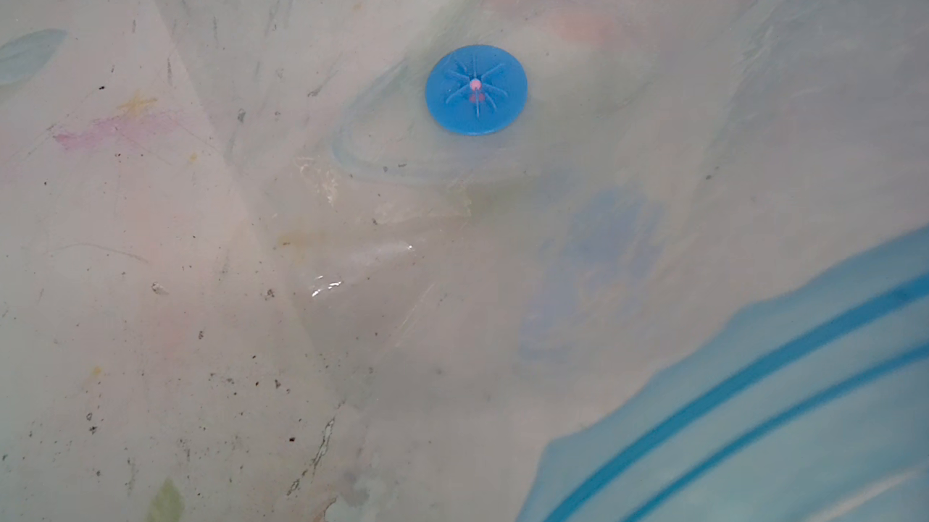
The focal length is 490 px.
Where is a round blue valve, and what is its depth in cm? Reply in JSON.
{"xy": [476, 87], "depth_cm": 25.9}
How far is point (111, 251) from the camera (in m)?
0.245
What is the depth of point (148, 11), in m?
0.288
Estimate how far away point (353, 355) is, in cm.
22.3
